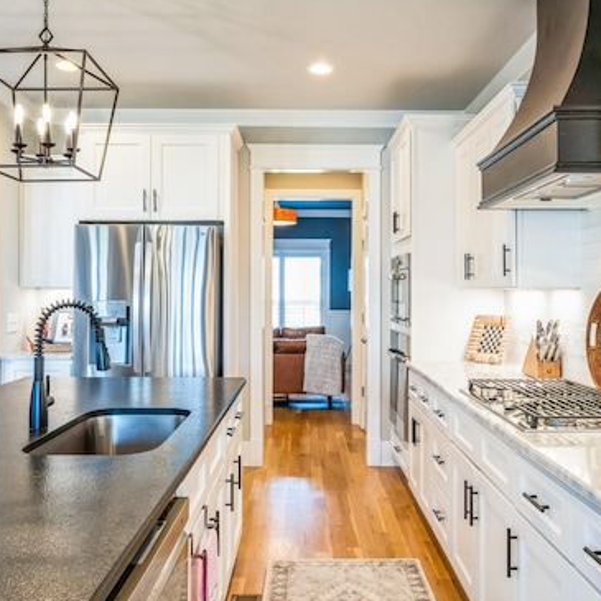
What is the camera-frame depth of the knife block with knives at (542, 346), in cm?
308.2
